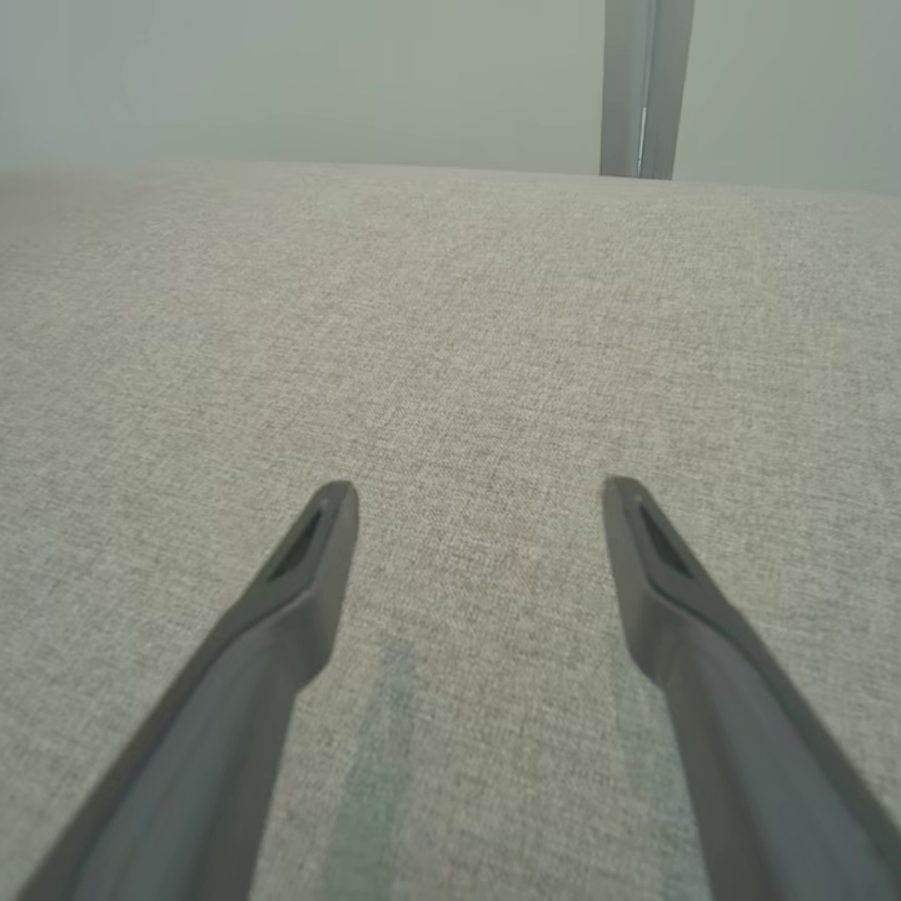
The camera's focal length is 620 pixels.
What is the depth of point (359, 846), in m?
0.11
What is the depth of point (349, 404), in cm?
18.8
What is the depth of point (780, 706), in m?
0.07
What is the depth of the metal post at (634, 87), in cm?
55.0
